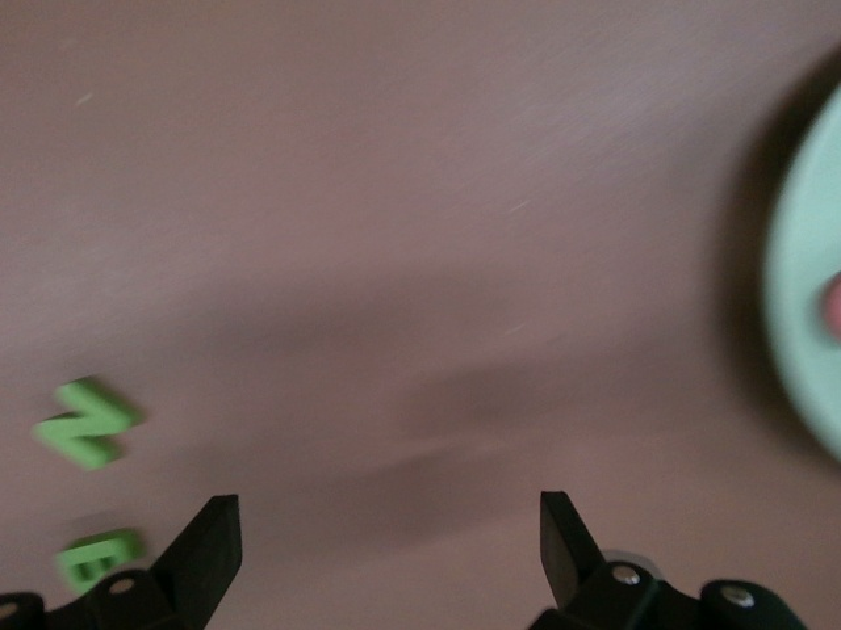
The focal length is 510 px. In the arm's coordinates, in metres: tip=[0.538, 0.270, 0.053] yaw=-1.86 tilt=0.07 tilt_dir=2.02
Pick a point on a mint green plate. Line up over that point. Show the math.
Mint green plate: at (804, 239)
Spot straight below the gripper: (404, 433)
Gap right in the picture: about 0.156 m
Gap up in the picture: about 0.082 m
Picture right, in the arm's axes = (cos(yaw), sin(yaw)) = (cos(-1.86), sin(-1.86)) = (-0.285, -0.958)
Picture up, in the arm's axes = (-sin(yaw), cos(yaw)) = (0.958, -0.285)
Move = gap right * picture right + gap up * picture up = 0.156 * (-0.285, -0.958) + 0.082 * (0.958, -0.285) = (0.034, -0.173) m
Target = tip + move = (0.538, 0.270) + (0.034, -0.173) = (0.572, 0.097) m
Distance to move = sqrt(0.034^2 + (-0.173)^2) = 0.176 m
Lined up already (within 0.02 m)? 0.176 >= 0.02, so no
